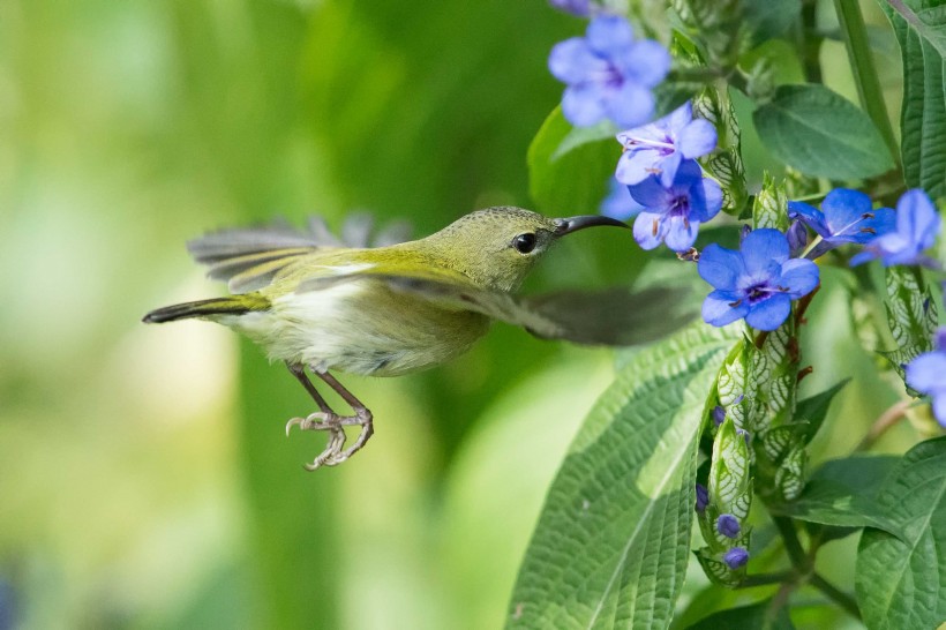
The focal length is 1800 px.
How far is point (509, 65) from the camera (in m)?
0.436
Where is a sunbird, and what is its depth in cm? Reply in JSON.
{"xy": [402, 304], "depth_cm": 33.5}
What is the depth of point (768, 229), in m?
0.265
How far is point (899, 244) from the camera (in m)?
0.251
